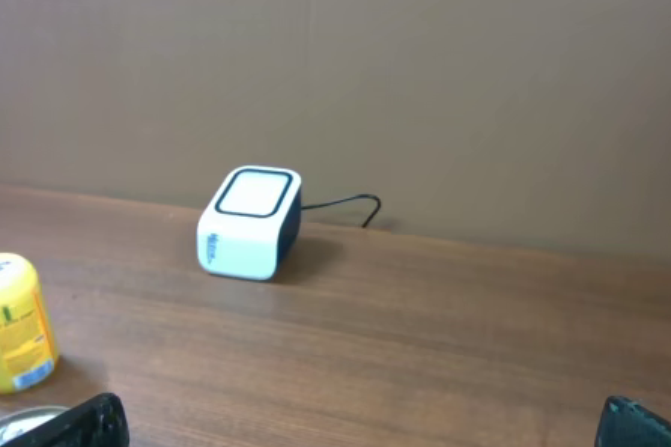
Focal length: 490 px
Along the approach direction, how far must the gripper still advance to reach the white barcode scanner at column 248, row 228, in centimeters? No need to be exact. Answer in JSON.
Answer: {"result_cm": 39}
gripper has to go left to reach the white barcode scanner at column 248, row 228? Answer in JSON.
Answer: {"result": true}
